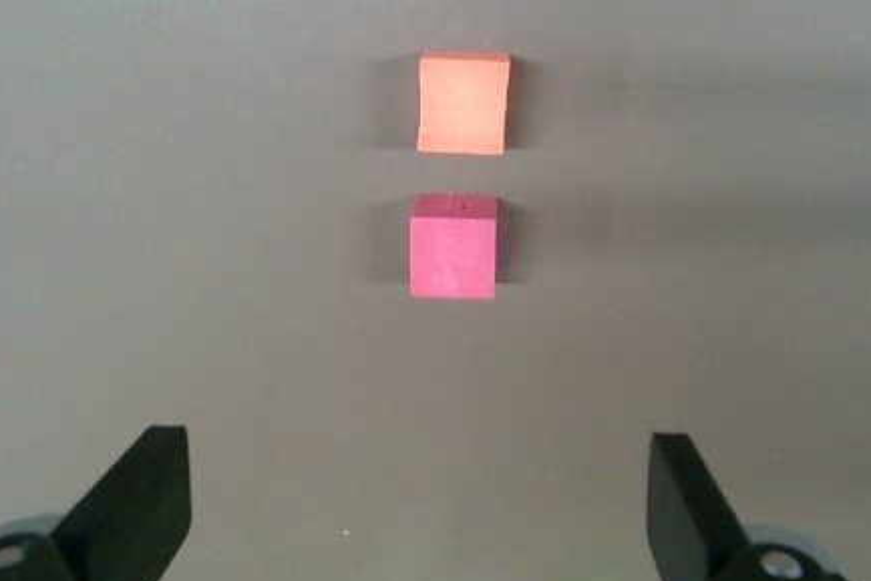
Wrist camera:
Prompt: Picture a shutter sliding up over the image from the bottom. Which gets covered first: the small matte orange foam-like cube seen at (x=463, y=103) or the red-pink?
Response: the red-pink

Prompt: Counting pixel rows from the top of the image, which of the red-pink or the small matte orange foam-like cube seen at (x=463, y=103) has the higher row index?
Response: the red-pink

